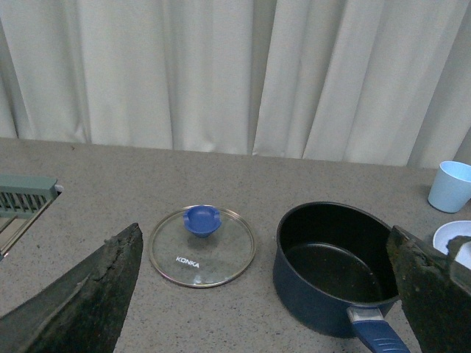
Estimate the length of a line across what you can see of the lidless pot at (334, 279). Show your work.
Actual size ~ 18.0 cm
Edges: (324, 202), (344, 336)
Apparent size = sqrt((344 - 324)**2 + (336 - 202)**2) = 135 px
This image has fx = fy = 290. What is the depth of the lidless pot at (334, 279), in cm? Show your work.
Depth = focal length * actual size / apparent size = 290 * 18.0 / 135 = 38.7 cm
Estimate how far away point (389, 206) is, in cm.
59.3
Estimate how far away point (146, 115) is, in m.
0.681
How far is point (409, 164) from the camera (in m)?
0.749
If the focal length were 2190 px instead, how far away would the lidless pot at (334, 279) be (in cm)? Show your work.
Depth = focal length * actual size / apparent size = 2190 * 18.0 / 135 = 292.0 cm
